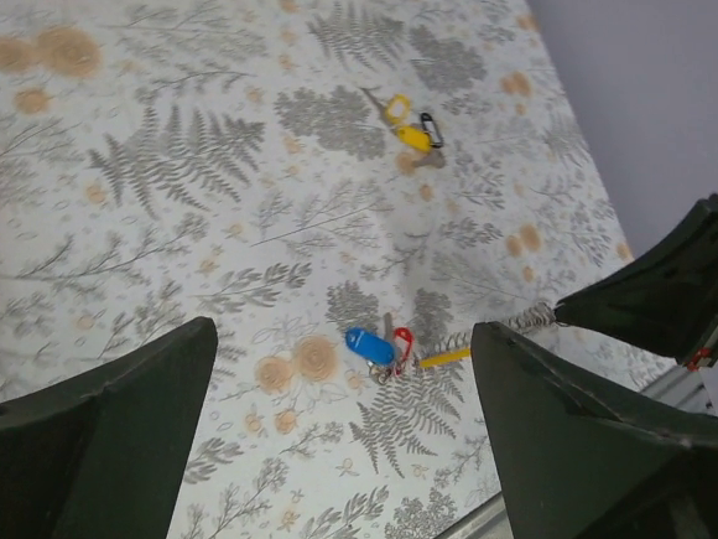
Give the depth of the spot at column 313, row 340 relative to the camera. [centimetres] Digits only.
41

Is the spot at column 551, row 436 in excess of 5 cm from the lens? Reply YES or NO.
YES

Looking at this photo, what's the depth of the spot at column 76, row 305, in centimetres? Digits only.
32

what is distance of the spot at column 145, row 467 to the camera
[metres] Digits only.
0.10

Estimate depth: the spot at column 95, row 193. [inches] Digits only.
14

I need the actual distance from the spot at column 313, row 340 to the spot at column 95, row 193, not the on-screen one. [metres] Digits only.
0.20

